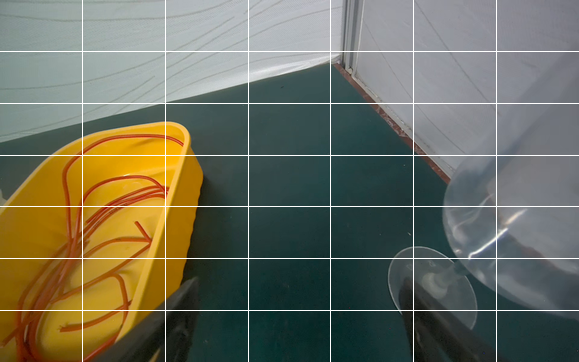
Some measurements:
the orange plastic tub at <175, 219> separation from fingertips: 14.3 cm
